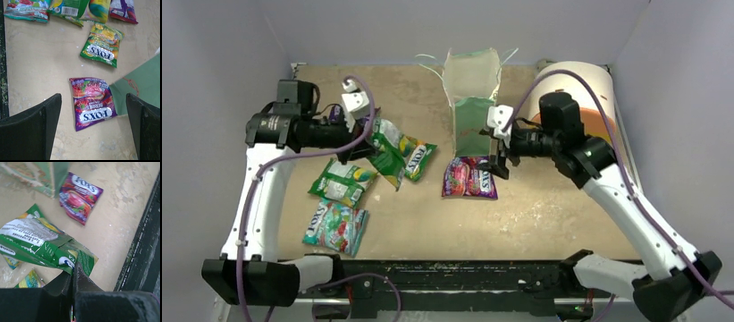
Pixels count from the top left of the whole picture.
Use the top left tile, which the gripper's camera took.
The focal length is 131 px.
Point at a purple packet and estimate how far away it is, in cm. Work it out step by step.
Position in the image: (91, 101)
Edge pixels: (90, 77), (96, 123)
Apparent span = √((96 − 90)² + (123 − 77)²) = 46 px
True span ≈ 14.3 cm
Depth = focal length × true span ÷ apparent span = 131 × 14.3 ÷ 46 = 40.7 cm
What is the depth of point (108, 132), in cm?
41.7
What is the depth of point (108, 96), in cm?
41.4
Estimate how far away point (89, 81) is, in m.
0.41
